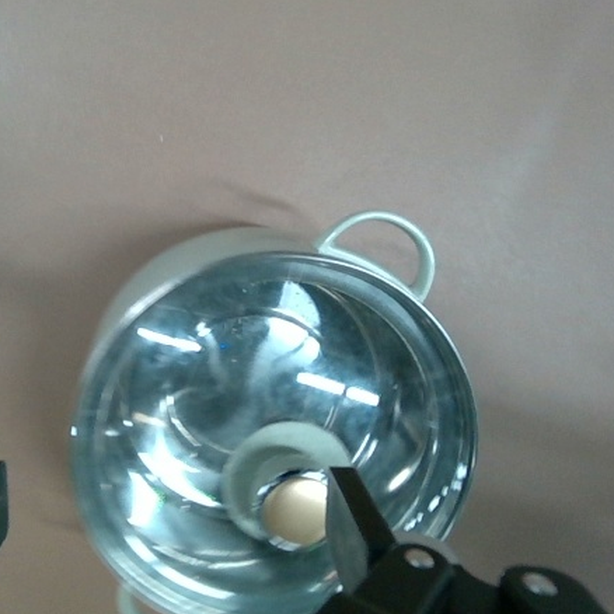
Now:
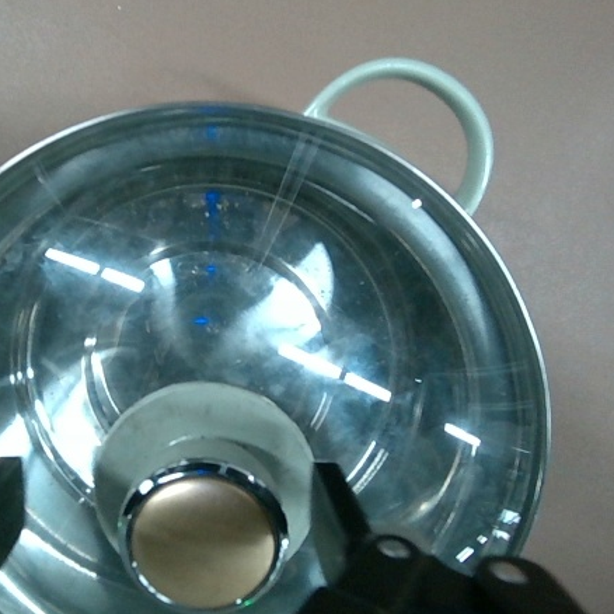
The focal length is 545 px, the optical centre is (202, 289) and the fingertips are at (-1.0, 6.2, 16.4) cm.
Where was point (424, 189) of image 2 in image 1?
[394, 291]
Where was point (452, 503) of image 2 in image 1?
[425, 471]
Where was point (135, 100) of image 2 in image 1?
[178, 203]
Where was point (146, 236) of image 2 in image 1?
[198, 312]
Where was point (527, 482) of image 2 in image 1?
[468, 449]
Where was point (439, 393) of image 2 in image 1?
[409, 395]
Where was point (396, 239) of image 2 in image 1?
[375, 311]
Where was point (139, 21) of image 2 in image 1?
[175, 146]
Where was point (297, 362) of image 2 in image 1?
[313, 386]
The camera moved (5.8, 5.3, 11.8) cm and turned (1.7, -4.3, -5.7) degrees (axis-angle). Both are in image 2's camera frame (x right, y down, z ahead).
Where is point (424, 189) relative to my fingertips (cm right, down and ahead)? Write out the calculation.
Match in image 1: (394, 291)
Lens distortion: small
Corrected for the turn = (394, 291) rotated by (-1.7, 4.3, 5.7) degrees = (439, 329)
Parallax in y = 329 - 189 = 140 px
Pixels from centre = 329 - 289 = 40 px
Depth = (focal length * move down - pixels from centre * move ahead) / parallax = (545 * 5.3 - 40 * 11.8) / 140 = (2888.5 - 472) / 140 = 2416.5 / 140 = 17.3 cm
Right of the camera = (x - centre x) * depth / focal length = (424 - 202) * 17.3 / 545 = 7.0 cm
Down from the camera = (y - centre y) * depth / focal length = (189 - 289) * 17.3 / 545 = -3.2 cm
From the fingertips = (right, down, depth) - fingertips = (7.0, -3.2, 17.3) - (-1.0, 6.2, 16.4) = (8.0, -9.4, 0.9) cm
Would the fingertips close on that exact spot? no
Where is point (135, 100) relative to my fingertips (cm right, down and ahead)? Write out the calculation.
Match in image 1: (178, 203)
Lens distortion: small
Corrected for the turn = (178, 203) rotated by (-1.7, 4.3, 5.7) degrees = (227, 220)
Parallax in y = 220 - 100 = 120 px
Pixels from centre = 220 - 289 = -69 px
Depth = (focal length * move down - pixels from centre * move ahead) / parallax = (545 * 5.3 - (-69) * 11.8) / 120 = (2888.5 - (-814.2)) / 120 = 3702.7 / 120 = 30.9 cm
Right of the camera = (x - centre x) * depth / focal length = (135 - 202) * 30.9 / 545 = -3.8 cm
Down from the camera = (y - centre y) * depth / focal length = (100 - 289) * 30.9 / 545 = -10.7 cm
From the fingertips = (right, down, depth) - fingertips = (-3.8, -10.7, 30.9) - (-1.0, 6.2, 16.4) = (-2.8, -16.9, 14.5) cm
Would the fingertips close on that exact spot? no
